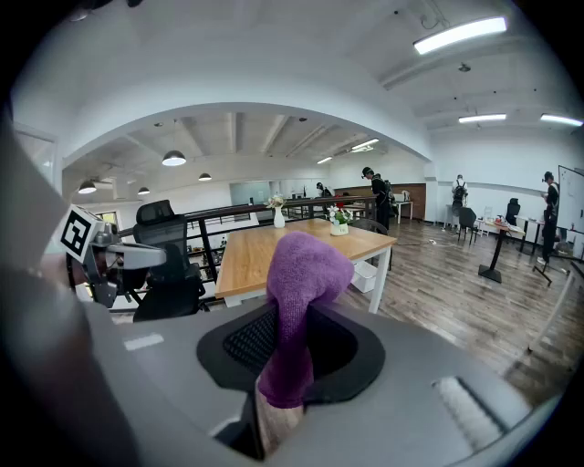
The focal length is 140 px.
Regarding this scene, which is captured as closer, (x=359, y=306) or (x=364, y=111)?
(x=359, y=306)

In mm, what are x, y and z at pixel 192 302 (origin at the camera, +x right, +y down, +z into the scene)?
(-665, 457, 728)

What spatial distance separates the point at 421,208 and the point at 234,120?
6792mm

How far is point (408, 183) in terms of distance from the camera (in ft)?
13.05

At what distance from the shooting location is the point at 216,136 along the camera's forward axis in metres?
4.13

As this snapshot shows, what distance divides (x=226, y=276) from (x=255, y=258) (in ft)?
0.60

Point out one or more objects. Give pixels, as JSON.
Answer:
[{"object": "purple cloth", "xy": [300, 274]}]

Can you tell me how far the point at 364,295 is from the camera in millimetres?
1340

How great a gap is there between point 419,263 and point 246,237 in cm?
246.4

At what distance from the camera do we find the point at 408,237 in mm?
2764

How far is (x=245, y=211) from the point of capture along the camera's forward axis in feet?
4.35

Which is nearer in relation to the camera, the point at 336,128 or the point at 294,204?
the point at 294,204

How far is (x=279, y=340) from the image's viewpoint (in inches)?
3.68

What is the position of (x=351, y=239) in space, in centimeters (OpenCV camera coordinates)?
(36.9, 4.2, 84.5)

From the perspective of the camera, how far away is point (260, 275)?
519 mm

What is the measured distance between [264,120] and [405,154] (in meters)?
5.05

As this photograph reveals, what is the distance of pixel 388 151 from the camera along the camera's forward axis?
4.28 metres
